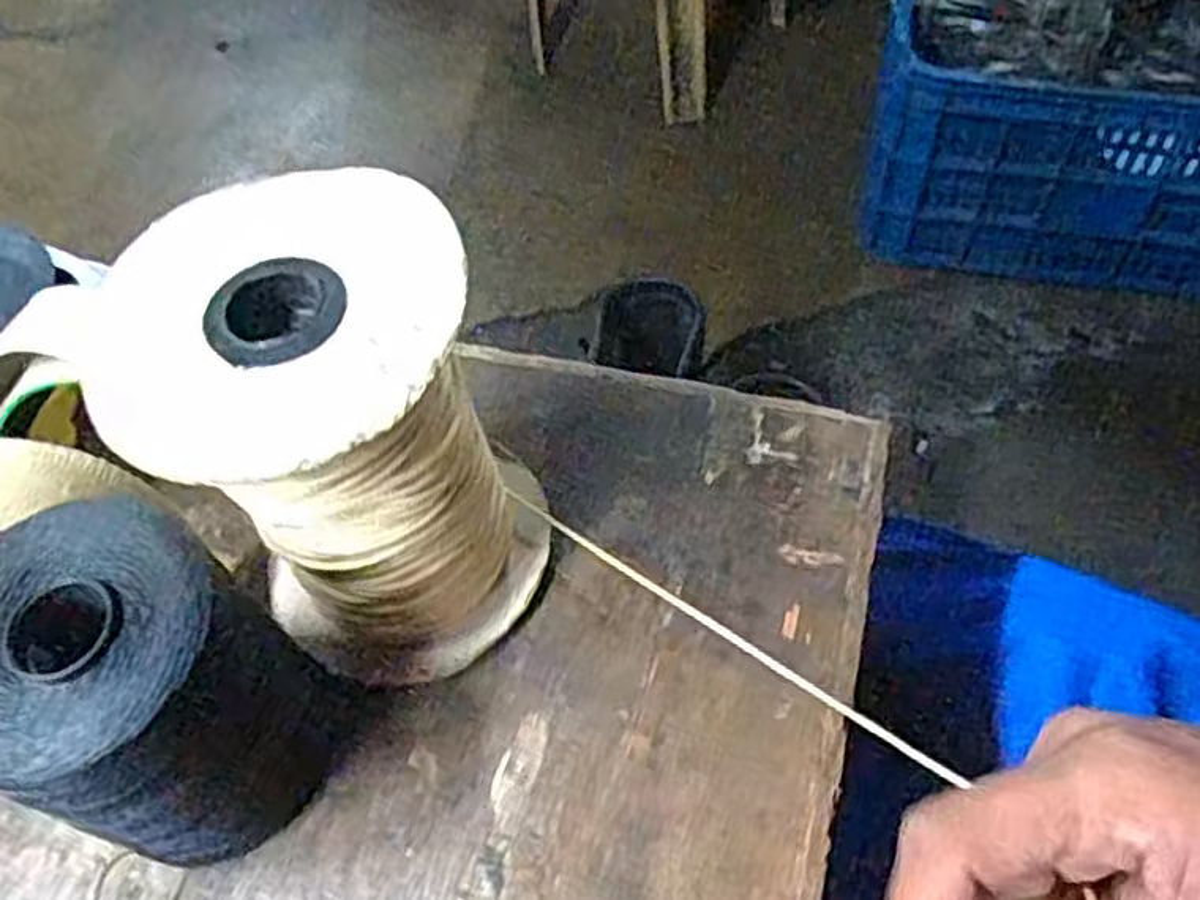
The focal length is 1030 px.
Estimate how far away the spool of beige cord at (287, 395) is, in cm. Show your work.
Endpoints: (236, 182), (395, 685)
Actual span ≈ 16.8 cm
Span in the image = sqrt((395 - 236)^2 + (685 - 182)^2) = 528 px
Depth = focal length * actual span / span in the image = 1030 * 16.8 / 528 = 32.8 cm
